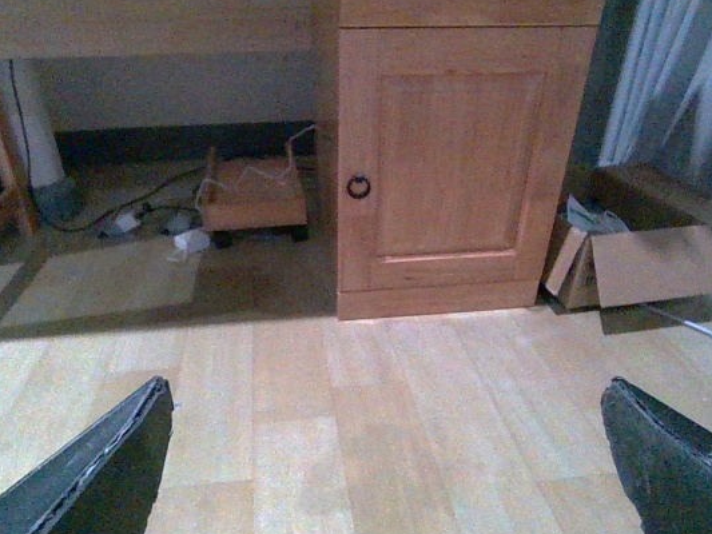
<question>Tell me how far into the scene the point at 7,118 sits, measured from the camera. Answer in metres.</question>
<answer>1.368 metres</answer>
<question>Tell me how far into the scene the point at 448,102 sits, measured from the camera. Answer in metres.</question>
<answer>0.868 metres</answer>
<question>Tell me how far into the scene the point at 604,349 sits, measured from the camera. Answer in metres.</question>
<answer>0.974 metres</answer>
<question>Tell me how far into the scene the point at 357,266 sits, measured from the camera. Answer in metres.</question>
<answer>0.981 metres</answer>
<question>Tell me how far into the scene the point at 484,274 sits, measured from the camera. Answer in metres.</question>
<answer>1.022 metres</answer>
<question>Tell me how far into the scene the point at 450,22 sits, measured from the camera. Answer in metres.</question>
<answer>0.812 metres</answer>
